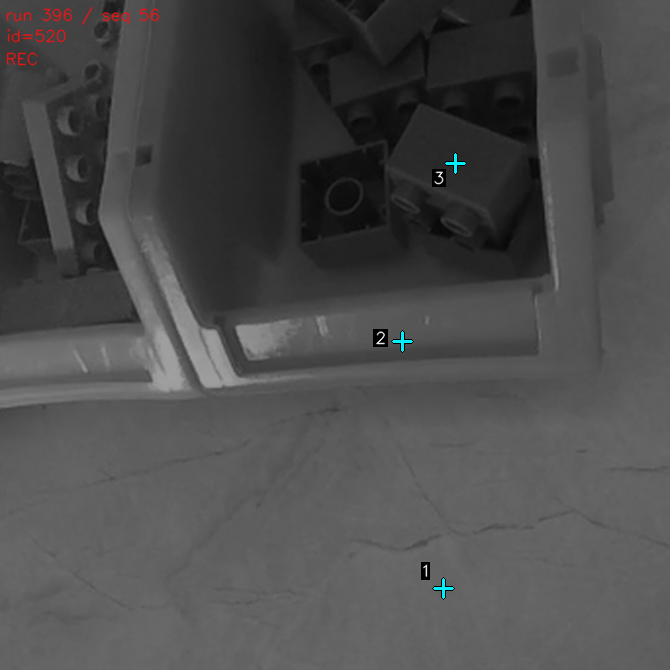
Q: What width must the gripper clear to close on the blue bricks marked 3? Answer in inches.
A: roughly 1.5 inches
